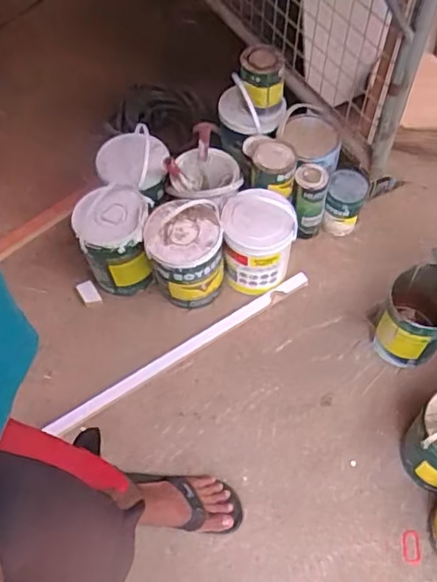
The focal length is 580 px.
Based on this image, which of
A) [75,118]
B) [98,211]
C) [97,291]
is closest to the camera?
[98,211]

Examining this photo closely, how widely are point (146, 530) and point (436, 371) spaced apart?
2.413 ft

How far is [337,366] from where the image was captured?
1.350m

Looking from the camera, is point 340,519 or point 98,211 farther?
point 98,211

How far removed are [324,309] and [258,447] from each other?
388 millimetres

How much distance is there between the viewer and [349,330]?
1389 millimetres

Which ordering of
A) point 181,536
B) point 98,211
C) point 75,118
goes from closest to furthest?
1. point 181,536
2. point 98,211
3. point 75,118

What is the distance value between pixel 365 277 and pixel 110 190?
26.15 inches

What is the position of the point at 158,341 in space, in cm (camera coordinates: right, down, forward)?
(-14.3, 12.3, 141.2)

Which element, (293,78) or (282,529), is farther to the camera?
(293,78)

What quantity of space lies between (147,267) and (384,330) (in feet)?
1.812

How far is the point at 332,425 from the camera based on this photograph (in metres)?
1.281

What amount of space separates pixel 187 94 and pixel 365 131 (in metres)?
0.519

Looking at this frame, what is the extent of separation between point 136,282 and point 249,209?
0.317 m

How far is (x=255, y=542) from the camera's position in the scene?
115.0cm

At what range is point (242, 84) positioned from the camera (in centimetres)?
143.2

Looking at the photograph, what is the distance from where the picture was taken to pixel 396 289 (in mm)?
1301

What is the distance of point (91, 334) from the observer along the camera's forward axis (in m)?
1.418

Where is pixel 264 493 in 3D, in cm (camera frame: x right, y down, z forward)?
(9.8, 42.6, 119.7)

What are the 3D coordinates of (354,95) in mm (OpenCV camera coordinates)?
(351, -497, 1495)

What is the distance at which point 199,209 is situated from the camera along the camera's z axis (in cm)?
130.9

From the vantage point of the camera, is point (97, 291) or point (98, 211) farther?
point (97, 291)

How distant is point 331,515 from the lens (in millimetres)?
1178
